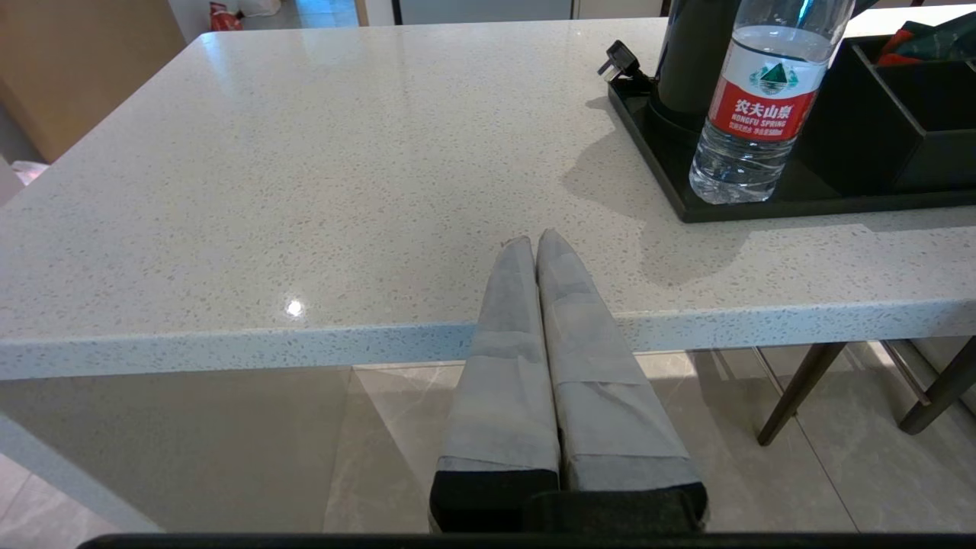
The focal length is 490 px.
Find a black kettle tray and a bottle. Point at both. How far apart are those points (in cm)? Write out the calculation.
Black kettle tray: pixel (804, 195), depth ≈ 37.9 cm
Bottle: pixel (788, 31), depth ≈ 28.1 cm
Gap across the image ≈ 10.8 cm
Depth gap = 37.9 − 28.1 = 9.8 cm
Straight-line distance = √(gap across the image² + depth gap²) = √(10.8² + 9.8²) = 14.6 cm
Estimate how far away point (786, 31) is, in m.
0.281
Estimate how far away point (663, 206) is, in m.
0.374
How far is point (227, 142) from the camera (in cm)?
44.8
